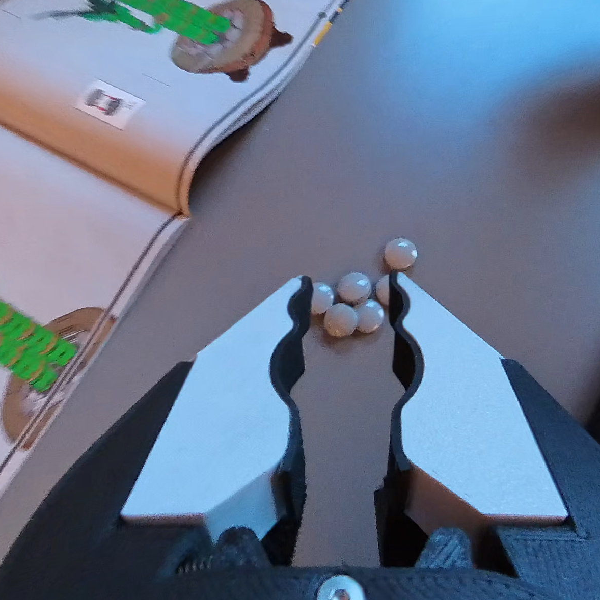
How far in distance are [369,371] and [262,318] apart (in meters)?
0.093

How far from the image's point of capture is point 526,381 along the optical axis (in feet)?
0.267

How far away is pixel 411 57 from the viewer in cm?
23.7

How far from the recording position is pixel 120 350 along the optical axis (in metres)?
0.214

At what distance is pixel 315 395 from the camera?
0.624 feet

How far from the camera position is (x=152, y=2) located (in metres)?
0.278

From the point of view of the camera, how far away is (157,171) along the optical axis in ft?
0.735

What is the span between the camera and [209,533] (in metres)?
0.064

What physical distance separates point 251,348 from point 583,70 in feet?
0.812

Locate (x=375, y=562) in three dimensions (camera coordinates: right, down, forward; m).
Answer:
(0.033, 0.111, 0.165)

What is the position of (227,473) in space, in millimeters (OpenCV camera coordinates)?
(-12, 30, 71)

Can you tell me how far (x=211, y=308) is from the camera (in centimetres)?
21.2

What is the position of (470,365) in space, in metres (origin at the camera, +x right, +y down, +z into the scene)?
(0.039, 0.015, 0.087)

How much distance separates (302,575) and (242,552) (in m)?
0.011

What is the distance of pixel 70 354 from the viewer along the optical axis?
216 millimetres
